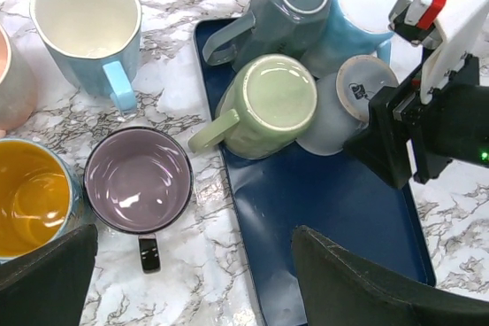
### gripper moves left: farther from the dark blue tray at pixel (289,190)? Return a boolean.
true

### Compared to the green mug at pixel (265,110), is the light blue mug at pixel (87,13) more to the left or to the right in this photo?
left

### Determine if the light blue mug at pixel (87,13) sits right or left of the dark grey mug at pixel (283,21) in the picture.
left

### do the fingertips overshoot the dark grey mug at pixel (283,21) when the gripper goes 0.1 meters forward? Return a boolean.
false

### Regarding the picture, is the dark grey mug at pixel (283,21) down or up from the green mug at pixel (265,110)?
up

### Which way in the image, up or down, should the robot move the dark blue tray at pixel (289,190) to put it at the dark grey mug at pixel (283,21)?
up

